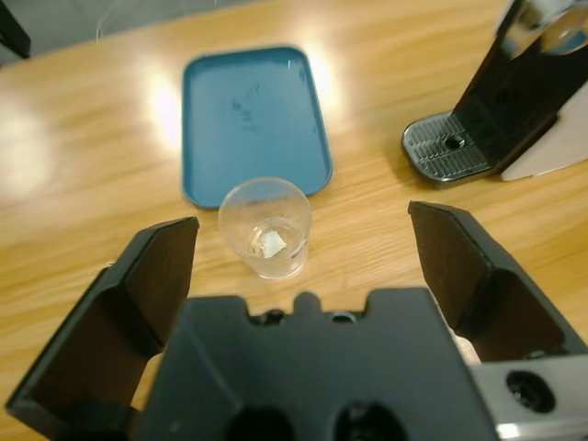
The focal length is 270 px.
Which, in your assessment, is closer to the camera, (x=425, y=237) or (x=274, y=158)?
(x=425, y=237)

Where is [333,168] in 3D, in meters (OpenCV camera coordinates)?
(0.040, -0.082, 0.321)

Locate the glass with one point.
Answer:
(267, 225)

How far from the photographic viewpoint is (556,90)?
0.666 ft

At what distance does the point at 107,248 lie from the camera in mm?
290

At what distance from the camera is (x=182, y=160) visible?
0.315 metres

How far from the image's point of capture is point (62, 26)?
159.8cm

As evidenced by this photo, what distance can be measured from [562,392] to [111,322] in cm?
9.9

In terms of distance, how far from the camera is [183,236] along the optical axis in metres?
0.106

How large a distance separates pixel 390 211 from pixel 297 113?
0.570ft

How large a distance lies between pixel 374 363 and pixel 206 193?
30.0 centimetres

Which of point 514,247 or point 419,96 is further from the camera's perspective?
point 419,96

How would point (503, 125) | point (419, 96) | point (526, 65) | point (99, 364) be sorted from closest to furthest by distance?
point (99, 364) → point (526, 65) → point (503, 125) → point (419, 96)

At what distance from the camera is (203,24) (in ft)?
1.364

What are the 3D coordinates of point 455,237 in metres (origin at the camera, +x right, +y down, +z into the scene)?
(0.050, 0.000, 0.087)

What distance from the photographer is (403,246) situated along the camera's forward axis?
28.5cm

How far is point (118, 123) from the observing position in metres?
0.350

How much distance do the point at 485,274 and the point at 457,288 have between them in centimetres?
1.4
